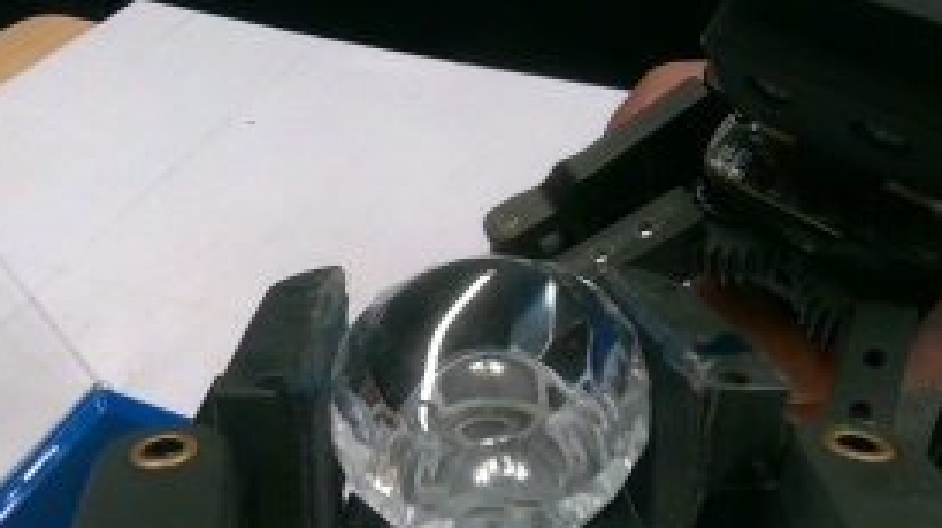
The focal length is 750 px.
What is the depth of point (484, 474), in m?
0.084
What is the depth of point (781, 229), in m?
0.141
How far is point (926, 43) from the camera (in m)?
0.098
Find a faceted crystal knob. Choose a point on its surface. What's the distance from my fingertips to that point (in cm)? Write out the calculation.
Where the fingertips would meet: at (468, 348), depth ≈ 10.8 cm
Faceted crystal knob: at (488, 370), depth ≈ 8.6 cm
Forward = object depth − fingertip depth = 8.6 − 10.8 = -2.2 cm
Right of the fingertips ≈ 0.1 cm
Down from the fingertips ≈ 0.4 cm
Total distance = √(forward² + right² + down²) = √((-2.2)² + 0.1² + 0.4²) = 2.2 cm
